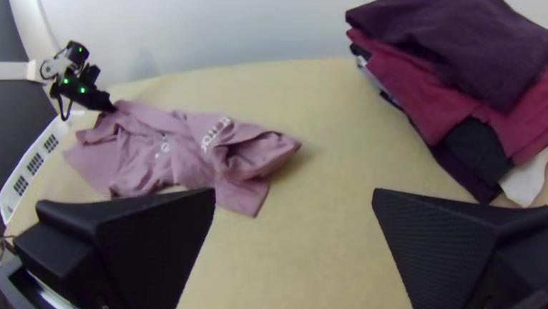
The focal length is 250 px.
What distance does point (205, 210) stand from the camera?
95 mm

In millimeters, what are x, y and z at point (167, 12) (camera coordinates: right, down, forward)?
(-306, -380, 552)

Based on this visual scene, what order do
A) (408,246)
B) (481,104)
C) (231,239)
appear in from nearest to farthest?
(408,246), (481,104), (231,239)

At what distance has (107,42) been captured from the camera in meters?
0.683

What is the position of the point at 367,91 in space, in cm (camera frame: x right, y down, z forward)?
(15.0, -10.1, 36.7)

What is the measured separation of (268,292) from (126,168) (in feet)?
1.072

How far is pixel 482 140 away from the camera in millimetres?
177

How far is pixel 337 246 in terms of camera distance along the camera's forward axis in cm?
21.8

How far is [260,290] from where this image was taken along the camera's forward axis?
0.678 feet

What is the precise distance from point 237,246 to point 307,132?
0.179 meters

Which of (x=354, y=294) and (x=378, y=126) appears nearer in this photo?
(x=354, y=294)

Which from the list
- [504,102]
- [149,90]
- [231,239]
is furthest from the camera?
[149,90]

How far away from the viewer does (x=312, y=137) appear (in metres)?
0.327

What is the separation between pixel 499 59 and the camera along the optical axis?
0.445ft

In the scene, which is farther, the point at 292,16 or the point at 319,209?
the point at 292,16

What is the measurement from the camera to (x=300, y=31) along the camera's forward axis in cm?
51.0

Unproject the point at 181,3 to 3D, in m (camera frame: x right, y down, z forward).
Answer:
(-0.255, -0.384, 0.525)

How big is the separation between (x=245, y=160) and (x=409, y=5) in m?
0.294

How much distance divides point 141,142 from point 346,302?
423mm

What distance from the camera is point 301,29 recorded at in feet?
1.659

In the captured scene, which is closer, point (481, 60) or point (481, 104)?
point (481, 60)

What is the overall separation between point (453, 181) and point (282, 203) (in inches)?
7.76
